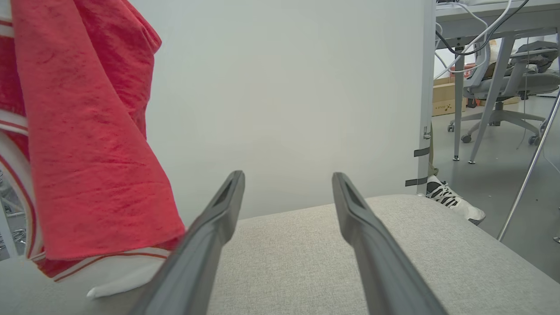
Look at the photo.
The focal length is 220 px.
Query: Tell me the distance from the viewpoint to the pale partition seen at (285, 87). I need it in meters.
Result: Around 0.588 meters
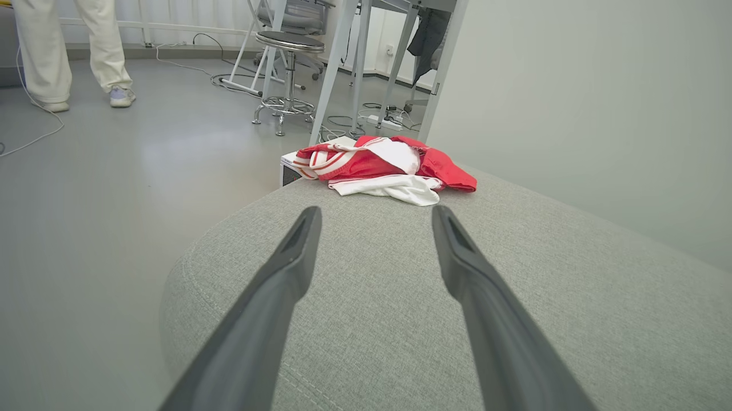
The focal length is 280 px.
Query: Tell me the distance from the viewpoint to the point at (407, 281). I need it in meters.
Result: Around 0.280 meters
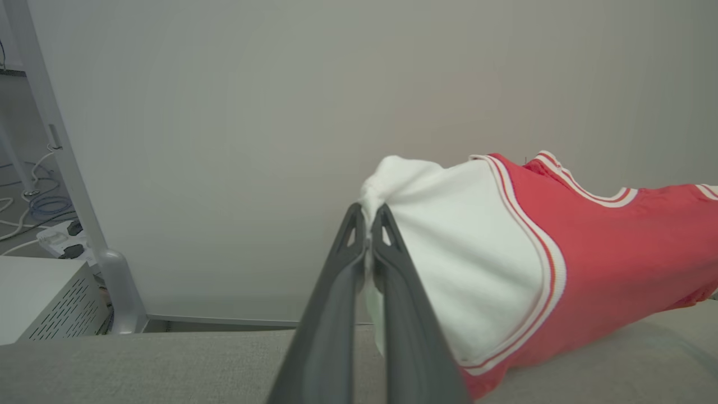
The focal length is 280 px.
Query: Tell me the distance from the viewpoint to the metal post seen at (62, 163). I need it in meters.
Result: Around 0.356 meters
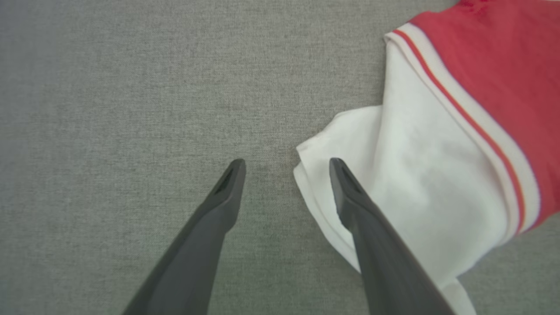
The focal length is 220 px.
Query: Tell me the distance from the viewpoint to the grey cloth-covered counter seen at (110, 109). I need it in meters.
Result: Around 0.133 meters
